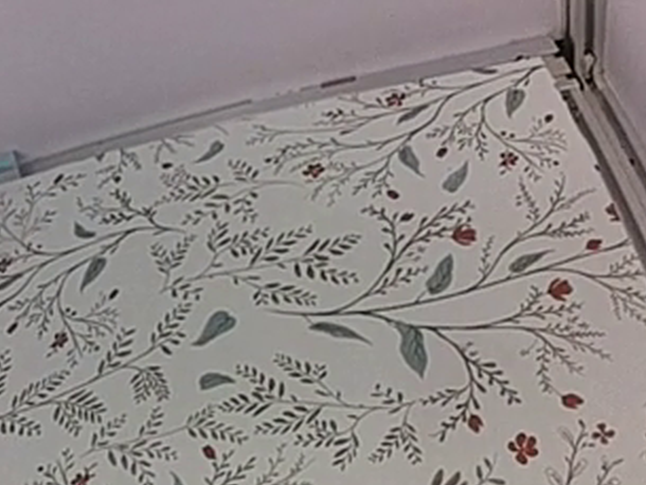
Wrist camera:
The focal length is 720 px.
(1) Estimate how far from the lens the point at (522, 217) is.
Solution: 470 mm.
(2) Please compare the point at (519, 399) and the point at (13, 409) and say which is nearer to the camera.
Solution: The point at (519, 399).
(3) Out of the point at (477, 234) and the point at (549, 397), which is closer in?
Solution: The point at (549, 397).
